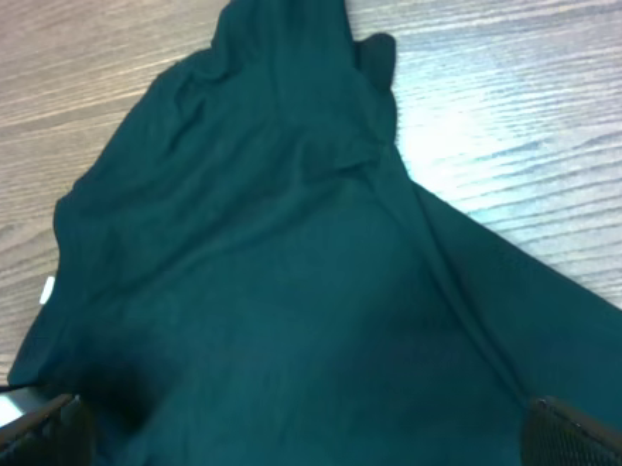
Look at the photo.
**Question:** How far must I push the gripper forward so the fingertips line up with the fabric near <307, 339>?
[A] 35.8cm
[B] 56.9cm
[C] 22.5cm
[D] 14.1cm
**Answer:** [C] 22.5cm

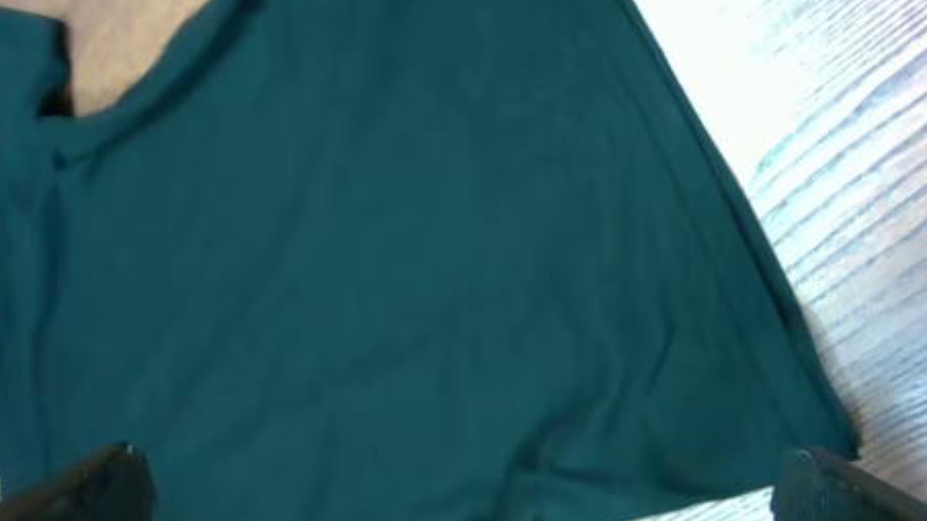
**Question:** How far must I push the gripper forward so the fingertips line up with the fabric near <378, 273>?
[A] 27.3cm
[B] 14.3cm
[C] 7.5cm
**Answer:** [A] 27.3cm

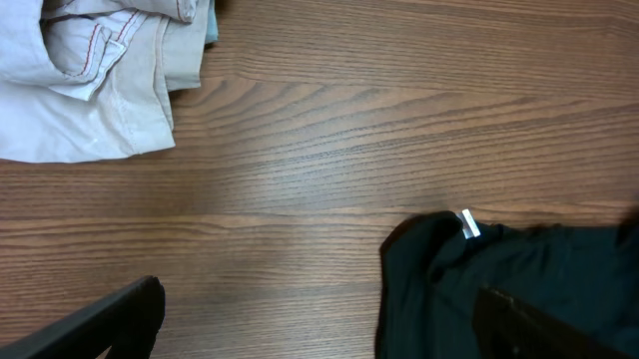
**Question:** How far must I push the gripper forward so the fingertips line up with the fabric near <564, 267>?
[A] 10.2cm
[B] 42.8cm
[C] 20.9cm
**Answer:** [C] 20.9cm

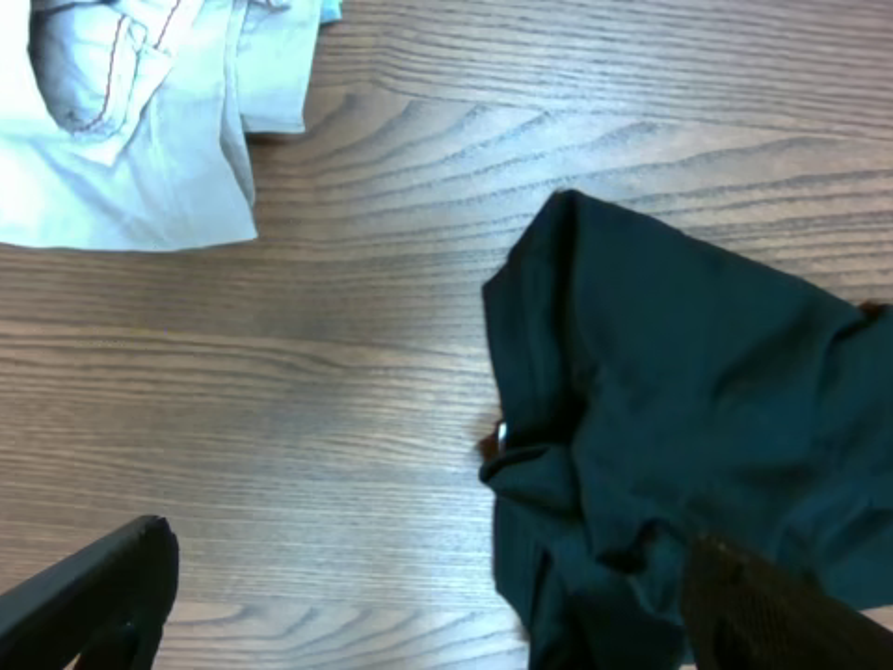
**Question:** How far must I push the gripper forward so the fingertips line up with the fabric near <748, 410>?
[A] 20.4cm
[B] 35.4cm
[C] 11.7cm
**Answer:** [A] 20.4cm

